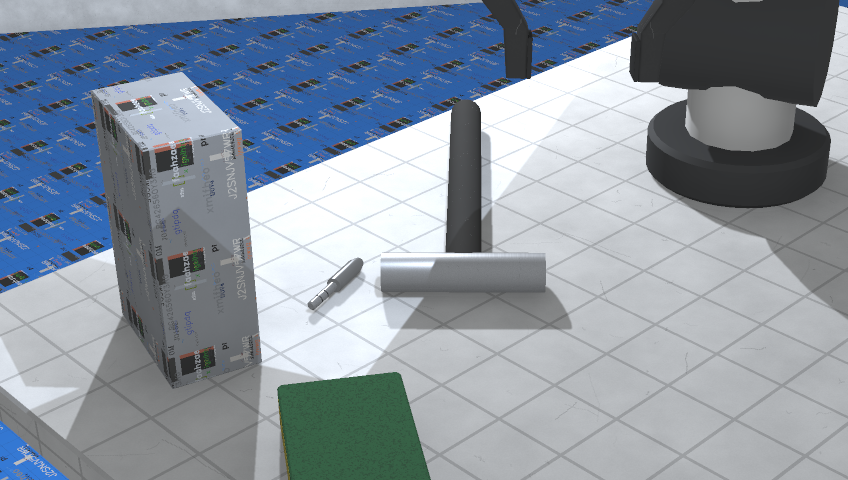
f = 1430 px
<question>Seen from the camera, which is farther off, the hammer at (463, 232) or the box at (179, 226)?</question>
<answer>hammer</answer>
<question>Which sits closer to the camera, the plug at (337, 281) or point (240, 454), in this frame?</question>
<answer>point (240, 454)</answer>
<question>How far would I have to move to get from the box at (179, 226) to point (780, 166) in a straight line? Give it in metres. Just the number.</question>
<answer>0.462</answer>
<question>Now find how far point (487, 258) is from the plug at (337, 281). Give it in metres. Just the number.</question>
<answer>0.102</answer>
<question>Given point (73, 16) and point (723, 127), return the one closer to the camera.</question>
<answer>point (723, 127)</answer>
<question>the depth at point (753, 46)? Give it in metres. Just the number.</question>
<answer>1.012</answer>
<question>For this image, is the camera closer to point (148, 473) or not, when compared with point (487, 258)?</question>
<answer>Yes.</answer>
<question>Depth reading at point (780, 166)? Give it in metres. Just the number.</question>
<answer>1.046</answer>
